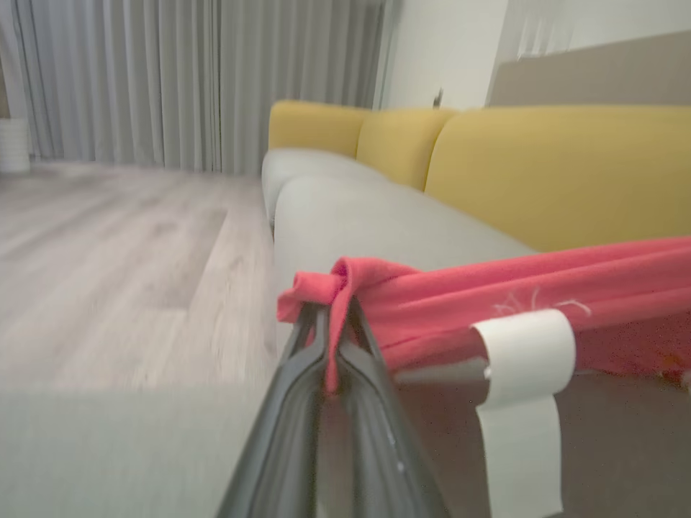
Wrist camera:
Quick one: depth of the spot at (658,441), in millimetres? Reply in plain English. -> Measured from the camera, the spot at (658,441) is 245 mm away.
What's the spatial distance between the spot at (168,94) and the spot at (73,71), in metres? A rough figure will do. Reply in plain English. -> distance from the spot at (168,94) to the spot at (73,71) is roughly 0.78 m
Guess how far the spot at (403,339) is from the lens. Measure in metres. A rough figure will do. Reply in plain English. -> The spot at (403,339) has a depth from the camera of 0.12 m.
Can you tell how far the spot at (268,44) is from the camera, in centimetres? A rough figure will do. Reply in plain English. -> In camera coordinates, the spot at (268,44) has a depth of 309 cm.
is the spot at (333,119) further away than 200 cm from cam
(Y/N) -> Y.
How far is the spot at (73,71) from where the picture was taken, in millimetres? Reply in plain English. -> From the lens, the spot at (73,71) is about 2824 mm away.
